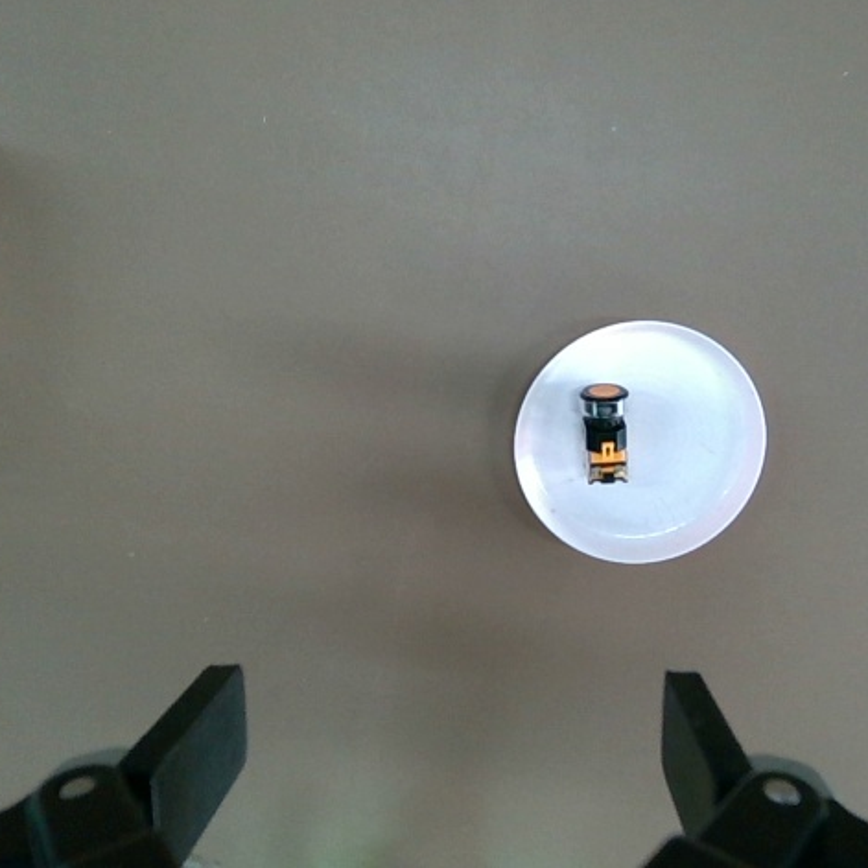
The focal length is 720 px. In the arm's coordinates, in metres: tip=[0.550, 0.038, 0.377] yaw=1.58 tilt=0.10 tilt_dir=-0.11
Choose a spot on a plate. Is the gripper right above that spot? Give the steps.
Plate: pixel (699, 417)
Spot straight below the gripper: (494, 399)
Gap right in the picture ≈ 0.153 m
Gap up in the picture ≈ -0.014 m
Picture right, in the arm's axes = (cos(yaw), sin(yaw)) = (cos(1.58), sin(1.58)) = (-0.009, 1.000)
Picture up, in the arm's axes = (-sin(yaw), cos(yaw)) = (-1.000, -0.009)
Move = gap right × picture right + gap up × picture up = 0.153 × (-0.009, 1.000) + (-0.014) × (-1.000, -0.009) = (0.013, 0.153) m
Goal = tip + move = (0.550, 0.038) + (0.013, 0.153) = (0.563, 0.191) m
Length of the move = √(0.013² + 0.153²) = 0.154 m
Lined up (within 0.02 m)? 0.154 ≥ 0.02, so no
